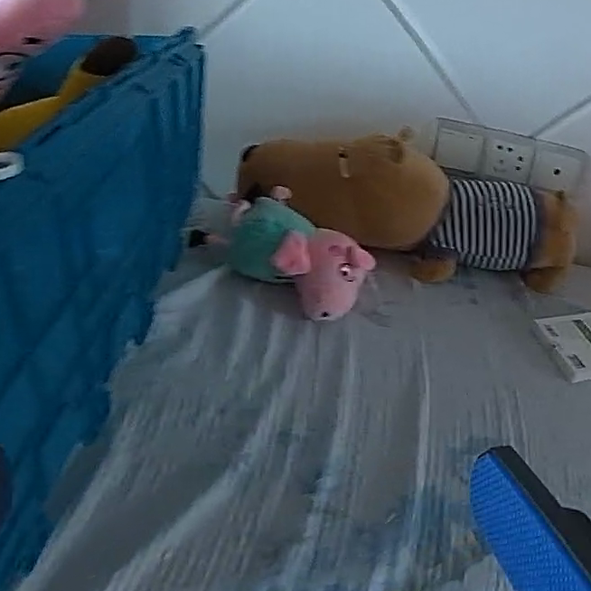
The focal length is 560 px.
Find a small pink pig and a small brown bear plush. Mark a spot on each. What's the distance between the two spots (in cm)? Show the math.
Small pink pig: pixel (325, 265), depth ≈ 64.5 cm
Small brown bear plush: pixel (370, 187), depth ≈ 69.6 cm
Gap in the image plane ≈ 12.4 cm
Depth gap = 69.6 − 64.5 = 5.1 cm
Straight-line distance = √(gap in the image plane² + depth gap²) = √(12.4² + 5.1²) = 13.4 cm
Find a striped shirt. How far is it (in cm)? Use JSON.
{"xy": [486, 228], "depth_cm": 69.2}
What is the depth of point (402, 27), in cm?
70.4
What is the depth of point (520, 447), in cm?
49.5
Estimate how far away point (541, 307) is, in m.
0.687
